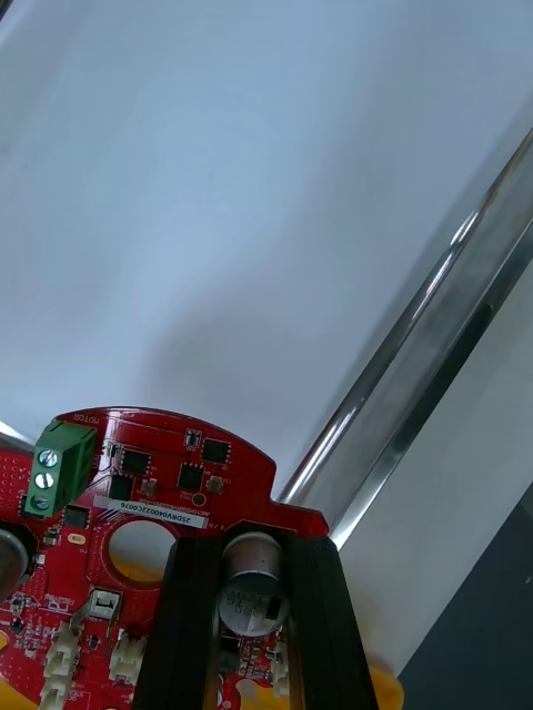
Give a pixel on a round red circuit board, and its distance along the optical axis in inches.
(167, 466), 4 inches
